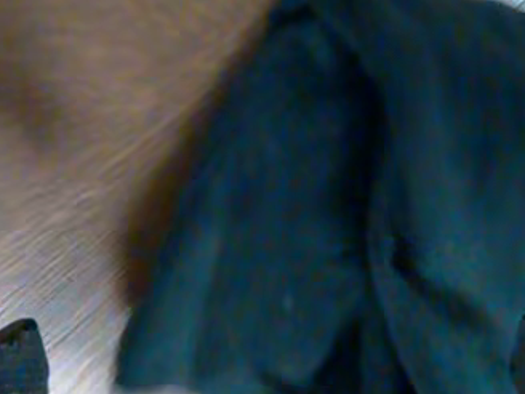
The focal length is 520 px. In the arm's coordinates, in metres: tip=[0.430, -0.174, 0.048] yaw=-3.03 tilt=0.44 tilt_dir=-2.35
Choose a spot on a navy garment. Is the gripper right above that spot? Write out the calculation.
Navy garment: pixel (479, 165)
Going straight down, the gripper lands at: (215, 251)
Offset right in the image ≈ 0.070 m
Offset up in the image ≈ 0.024 m
Image right, in the arm's axes = (cos(yaw), sin(yaw)) = (cos(-3.03), sin(-3.03)) = (-0.994, -0.111)
Image up, in the arm's axes = (-sin(yaw), cos(yaw)) = (0.111, -0.994)
Move = offset right × image right + offset up × image up = 0.070 × (-0.994, -0.111) + 0.024 × (0.111, -0.994) = (-0.067, -0.032) m
Goal = tip + move = (0.430, -0.174) + (-0.067, -0.032) = (0.363, -0.206) m
Distance to move = √((-0.067)² + (-0.032)²) = 0.074 m
Lined up (within 0.02 m)? 0.074 ≥ 0.02, so no
